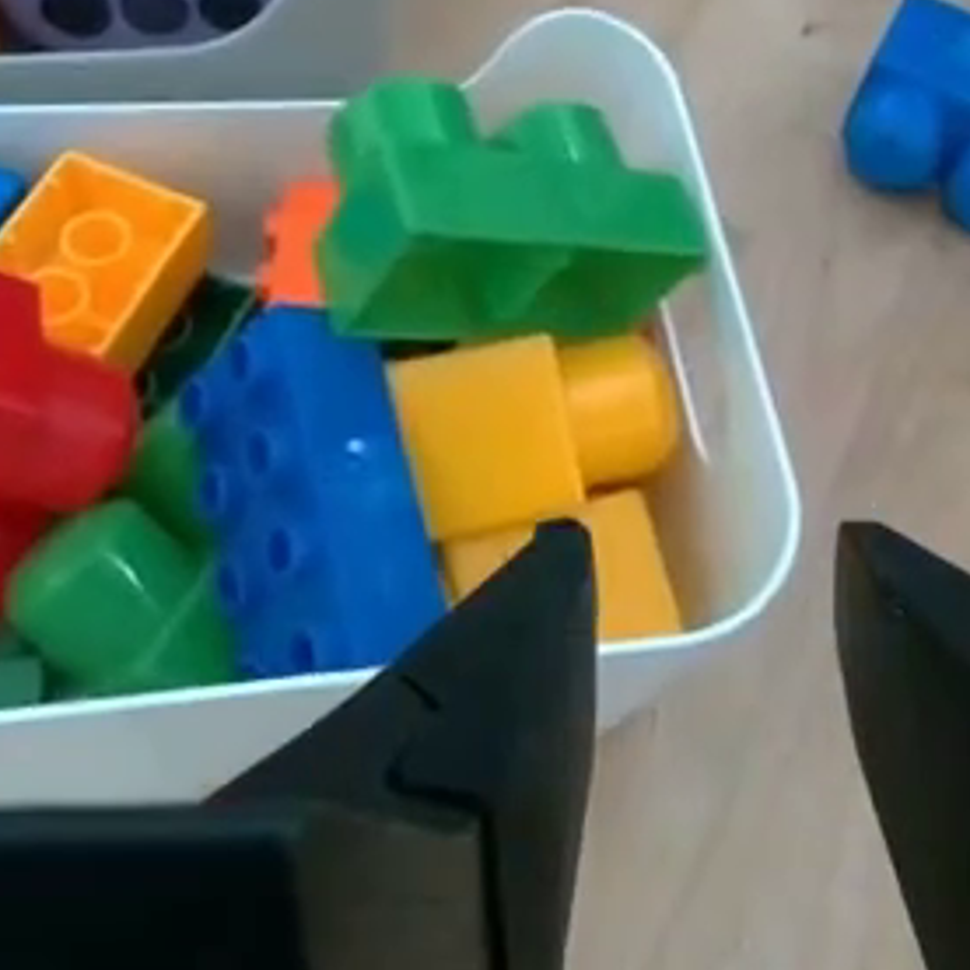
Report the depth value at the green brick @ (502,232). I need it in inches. About 7.1 in.
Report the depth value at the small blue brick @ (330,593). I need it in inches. About 6.6 in.
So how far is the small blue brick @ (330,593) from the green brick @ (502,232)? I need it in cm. About 6.1 cm.
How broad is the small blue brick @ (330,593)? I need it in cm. About 3.4 cm.
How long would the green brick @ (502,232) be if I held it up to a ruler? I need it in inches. About 2.4 in.
